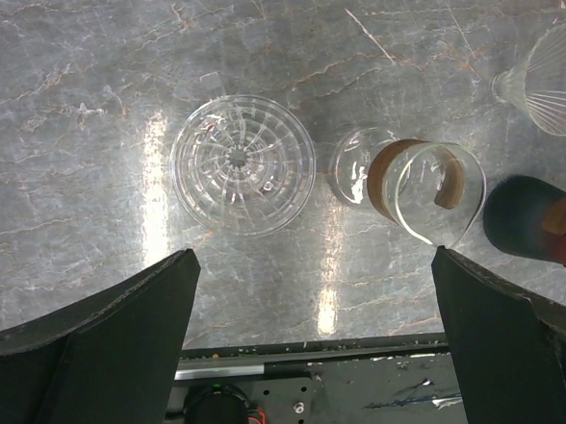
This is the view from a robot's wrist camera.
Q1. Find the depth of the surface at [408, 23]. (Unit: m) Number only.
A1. 0.39

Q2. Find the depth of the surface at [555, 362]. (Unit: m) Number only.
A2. 0.07

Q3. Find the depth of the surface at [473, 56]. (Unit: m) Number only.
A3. 0.40

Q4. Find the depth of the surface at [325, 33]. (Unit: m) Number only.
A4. 0.38

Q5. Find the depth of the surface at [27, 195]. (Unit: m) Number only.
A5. 0.37

